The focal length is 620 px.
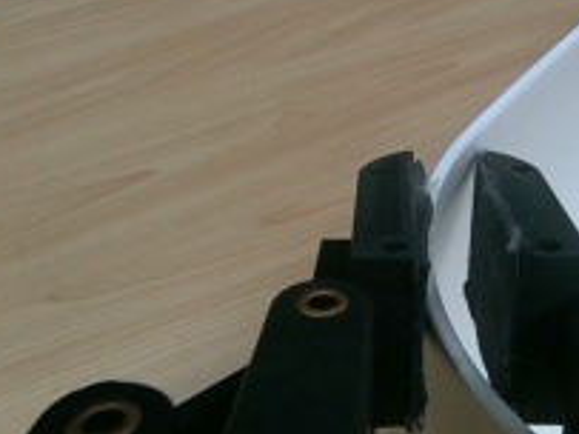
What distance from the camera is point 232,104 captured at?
1.100 ft

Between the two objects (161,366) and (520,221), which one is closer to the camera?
(520,221)

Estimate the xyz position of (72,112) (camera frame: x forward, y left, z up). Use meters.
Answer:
(0.340, 0.111, 0.055)

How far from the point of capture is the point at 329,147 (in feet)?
1.01

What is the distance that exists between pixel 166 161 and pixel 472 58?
0.18m

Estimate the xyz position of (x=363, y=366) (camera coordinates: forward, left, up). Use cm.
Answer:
(6.3, -0.8, -1.5)

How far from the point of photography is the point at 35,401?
0.24 meters

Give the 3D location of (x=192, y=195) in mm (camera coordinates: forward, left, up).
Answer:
(296, 43, 10)

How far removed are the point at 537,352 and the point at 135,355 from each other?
19.4cm

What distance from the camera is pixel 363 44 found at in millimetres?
361

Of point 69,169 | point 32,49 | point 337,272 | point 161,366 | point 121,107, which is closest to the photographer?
point 337,272

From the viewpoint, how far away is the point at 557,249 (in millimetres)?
74

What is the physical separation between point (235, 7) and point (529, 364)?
359 millimetres

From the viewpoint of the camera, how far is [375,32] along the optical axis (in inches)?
14.54

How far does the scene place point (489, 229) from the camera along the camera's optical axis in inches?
3.53

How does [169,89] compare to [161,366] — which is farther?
[169,89]

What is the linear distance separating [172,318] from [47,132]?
0.446ft

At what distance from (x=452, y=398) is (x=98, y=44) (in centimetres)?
34.7

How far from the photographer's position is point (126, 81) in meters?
0.35

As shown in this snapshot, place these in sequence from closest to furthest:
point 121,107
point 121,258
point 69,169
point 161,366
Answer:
1. point 161,366
2. point 121,258
3. point 69,169
4. point 121,107

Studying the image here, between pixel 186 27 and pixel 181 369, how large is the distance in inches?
8.84

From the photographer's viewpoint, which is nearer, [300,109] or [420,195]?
[420,195]

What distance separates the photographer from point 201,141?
1.045ft
